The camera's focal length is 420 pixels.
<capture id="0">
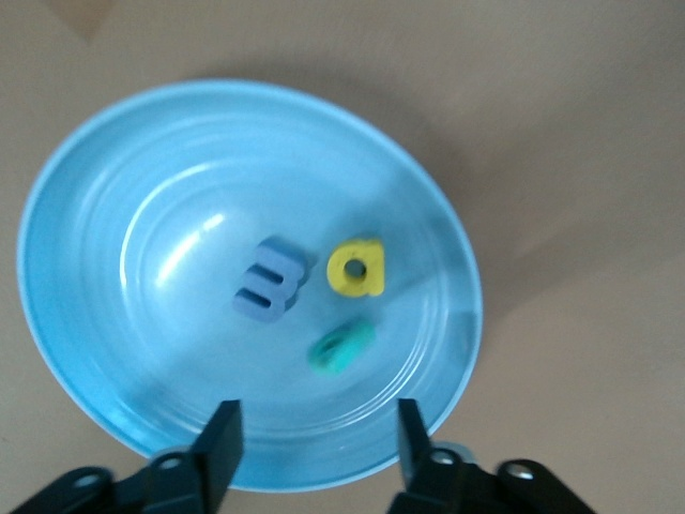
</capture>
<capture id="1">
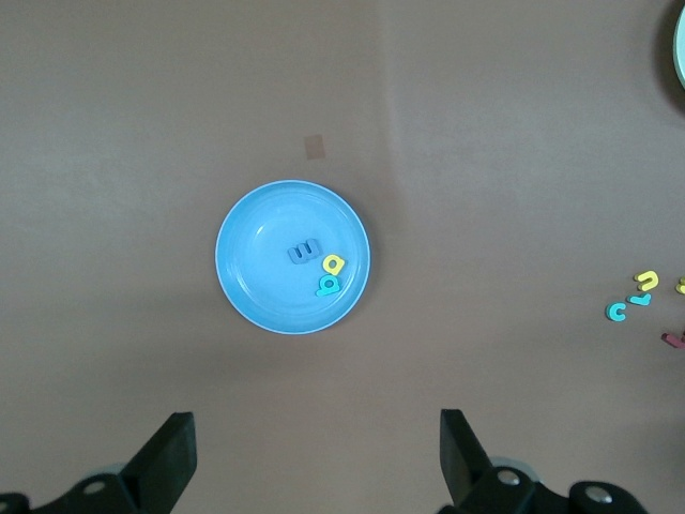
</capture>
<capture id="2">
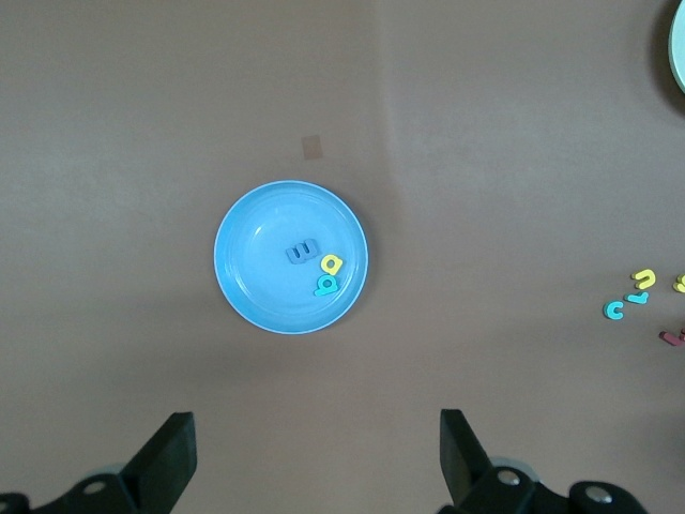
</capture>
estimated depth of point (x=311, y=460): 23 inches
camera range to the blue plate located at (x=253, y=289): 22 inches
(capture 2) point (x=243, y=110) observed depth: 21 inches
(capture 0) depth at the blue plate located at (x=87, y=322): 8 inches
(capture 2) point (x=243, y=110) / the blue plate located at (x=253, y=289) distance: 9 inches
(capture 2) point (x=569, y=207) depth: 21 inches
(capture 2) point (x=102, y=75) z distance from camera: 21 inches
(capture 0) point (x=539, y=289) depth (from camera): 7 inches
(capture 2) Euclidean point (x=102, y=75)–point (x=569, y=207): 25 inches
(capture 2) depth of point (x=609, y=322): 22 inches
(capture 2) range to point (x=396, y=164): 21 inches
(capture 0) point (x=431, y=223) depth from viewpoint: 7 inches
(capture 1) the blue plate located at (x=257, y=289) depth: 22 inches
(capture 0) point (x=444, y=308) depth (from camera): 7 inches
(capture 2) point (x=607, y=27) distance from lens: 20 inches
